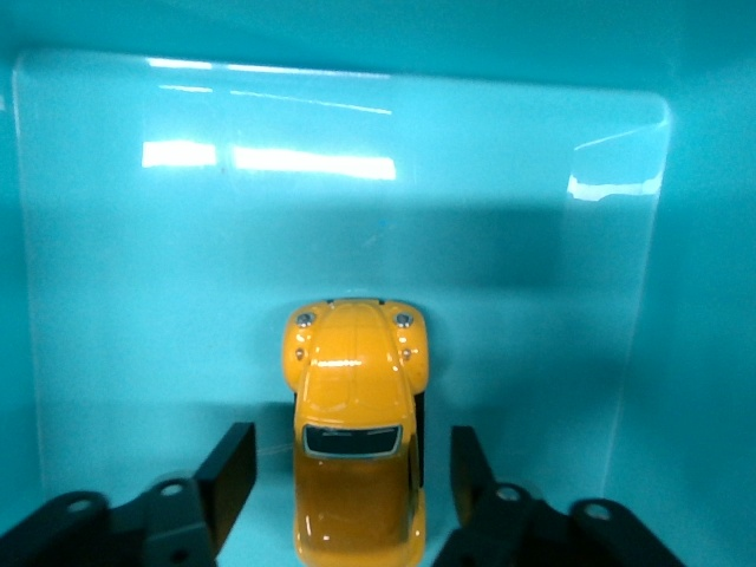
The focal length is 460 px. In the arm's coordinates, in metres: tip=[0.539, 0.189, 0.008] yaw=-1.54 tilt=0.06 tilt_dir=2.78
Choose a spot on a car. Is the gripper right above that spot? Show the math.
Car: pixel (354, 437)
Where the gripper would land: (352, 461)
Offset right in the image: about 0.004 m
Offset up in the image: about 0.022 m
Image right, in the arm's axes = (cos(yaw), sin(yaw)) = (cos(-1.54), sin(-1.54)) = (0.031, -1.000)
Image up, in the arm's axes = (-sin(yaw), cos(yaw)) = (1.000, 0.031)
Move = offset right * image right + offset up * image up = 0.004 * (0.031, -1.000) + 0.022 * (1.000, 0.031) = (0.022, -0.003) m
Target = tip + move = (0.539, 0.189) + (0.022, -0.003) = (0.561, 0.186) m
Length of the move = sqrt(0.022^2 + (-0.003)^2) = 0.022 m
Lined up (within 0.02 m)? 0.022 >= 0.02, so no
